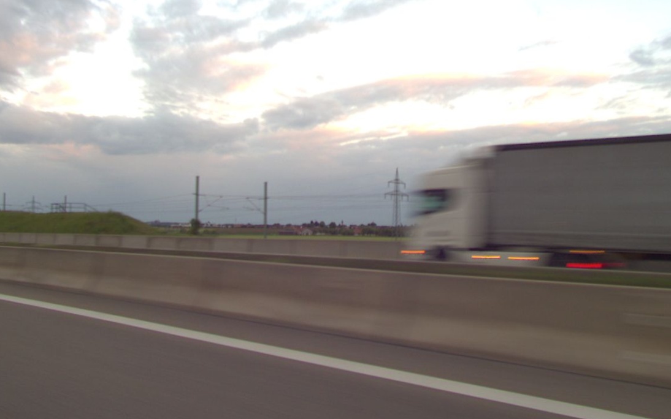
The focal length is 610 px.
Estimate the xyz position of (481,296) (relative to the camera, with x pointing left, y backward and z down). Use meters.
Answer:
(-1.55, -6.56, 0.90)

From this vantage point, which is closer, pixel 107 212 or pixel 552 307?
pixel 552 307

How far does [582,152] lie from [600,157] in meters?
0.49

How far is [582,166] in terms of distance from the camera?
17443 millimetres

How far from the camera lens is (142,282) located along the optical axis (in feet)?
34.7

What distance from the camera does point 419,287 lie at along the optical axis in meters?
7.12

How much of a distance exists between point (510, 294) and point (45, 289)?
32.1ft

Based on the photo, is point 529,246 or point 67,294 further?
point 529,246

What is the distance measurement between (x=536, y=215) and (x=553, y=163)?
1532 millimetres

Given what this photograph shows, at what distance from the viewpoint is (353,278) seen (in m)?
7.70

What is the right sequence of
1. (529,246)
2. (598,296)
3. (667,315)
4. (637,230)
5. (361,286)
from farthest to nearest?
(529,246) > (637,230) > (361,286) > (598,296) > (667,315)

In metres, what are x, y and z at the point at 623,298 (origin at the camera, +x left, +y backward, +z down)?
(-2.62, -5.69, 0.78)

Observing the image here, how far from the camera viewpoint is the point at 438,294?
6.94m

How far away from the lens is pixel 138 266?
10757 mm

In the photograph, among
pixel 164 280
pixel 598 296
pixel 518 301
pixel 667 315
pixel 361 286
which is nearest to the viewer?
pixel 667 315

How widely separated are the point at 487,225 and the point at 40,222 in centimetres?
5956

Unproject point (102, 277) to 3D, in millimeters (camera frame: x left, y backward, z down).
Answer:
(4428, -11486, 1257)

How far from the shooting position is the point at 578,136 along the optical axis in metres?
17.5

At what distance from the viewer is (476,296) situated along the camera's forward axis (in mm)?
6645

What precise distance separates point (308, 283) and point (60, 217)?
63865 millimetres

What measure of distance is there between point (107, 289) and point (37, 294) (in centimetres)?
158

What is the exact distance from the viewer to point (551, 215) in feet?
61.9

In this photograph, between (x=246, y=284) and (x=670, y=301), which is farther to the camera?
(x=246, y=284)
